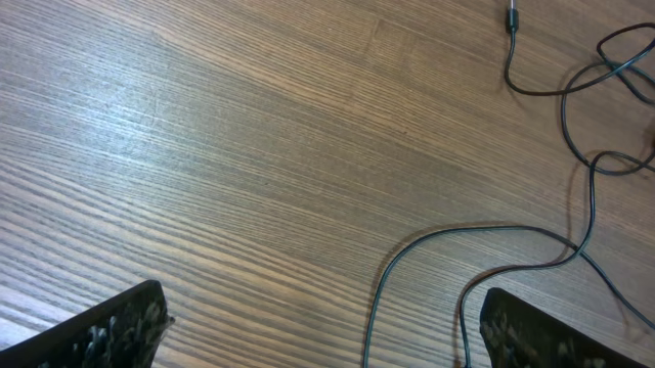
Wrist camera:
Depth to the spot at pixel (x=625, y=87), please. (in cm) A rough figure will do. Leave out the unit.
34

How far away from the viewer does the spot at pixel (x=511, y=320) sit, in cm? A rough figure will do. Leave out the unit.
8

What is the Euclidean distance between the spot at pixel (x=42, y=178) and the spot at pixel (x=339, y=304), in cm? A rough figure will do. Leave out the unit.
23

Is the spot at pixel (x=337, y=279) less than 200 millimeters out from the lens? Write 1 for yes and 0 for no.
0

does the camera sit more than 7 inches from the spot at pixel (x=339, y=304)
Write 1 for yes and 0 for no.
1

